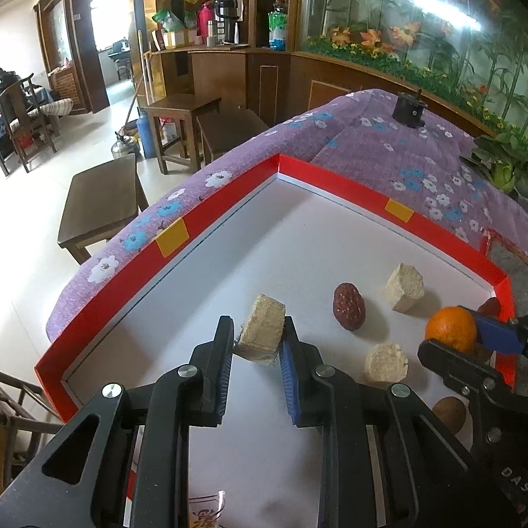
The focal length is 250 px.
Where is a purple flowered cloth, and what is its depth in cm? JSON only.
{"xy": [350, 136], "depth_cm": 30.4}
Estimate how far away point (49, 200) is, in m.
1.317
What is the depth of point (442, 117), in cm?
78.5
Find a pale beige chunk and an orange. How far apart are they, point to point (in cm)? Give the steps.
Pale beige chunk: at (260, 336), depth ≈ 9.7 cm
Orange: at (452, 325), depth ≈ 9.7 cm
Difference in the image plane ≈ 10.0 cm
Depth difference = 9.7 - 9.7 = 0.0 cm
Straight-line distance = sqrt(difference in the image plane^2 + depth difference^2) = sqrt(10.0^2 + 0.0^2) = 10.0 cm
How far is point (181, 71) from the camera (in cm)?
147.4
